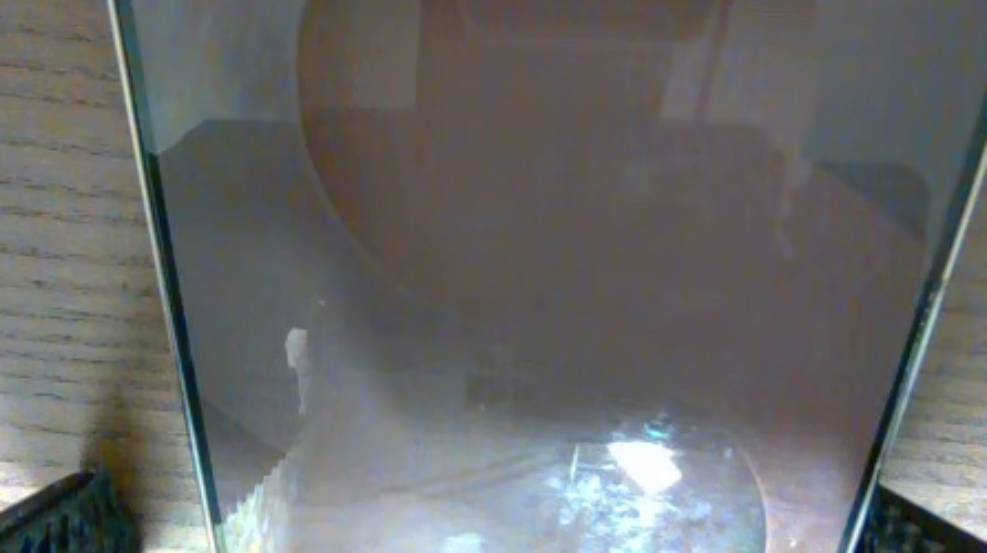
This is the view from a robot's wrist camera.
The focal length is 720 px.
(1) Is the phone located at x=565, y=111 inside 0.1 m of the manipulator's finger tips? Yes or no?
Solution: Yes
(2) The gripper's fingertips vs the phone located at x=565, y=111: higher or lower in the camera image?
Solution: Lower
